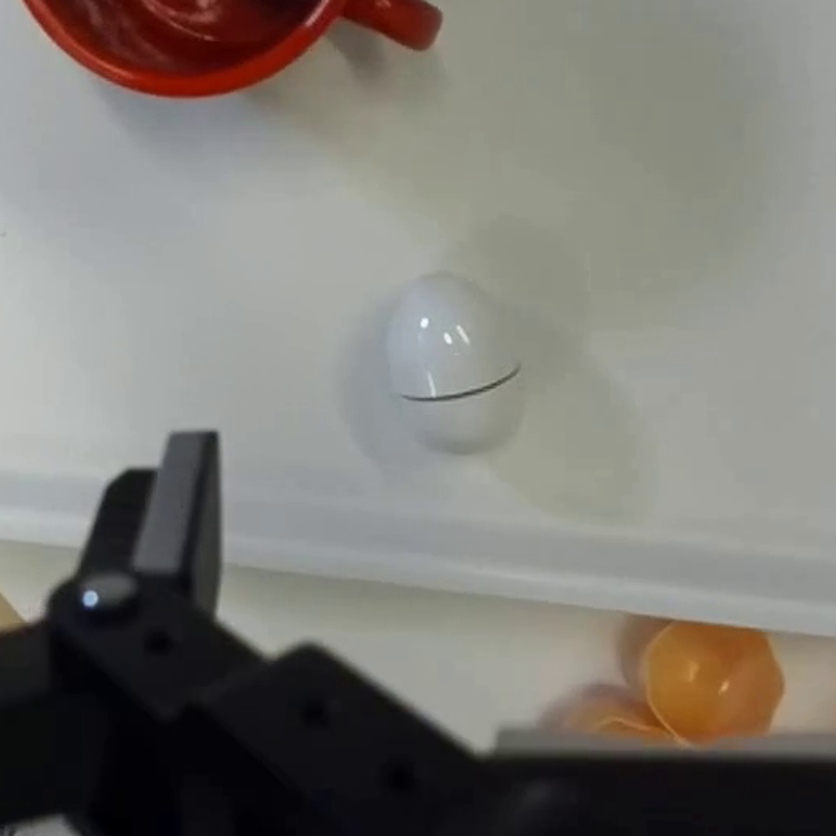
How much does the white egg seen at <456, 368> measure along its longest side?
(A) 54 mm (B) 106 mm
A
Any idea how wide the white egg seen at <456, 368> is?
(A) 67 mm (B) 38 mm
B
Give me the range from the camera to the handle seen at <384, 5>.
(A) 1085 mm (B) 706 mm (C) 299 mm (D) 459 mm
C
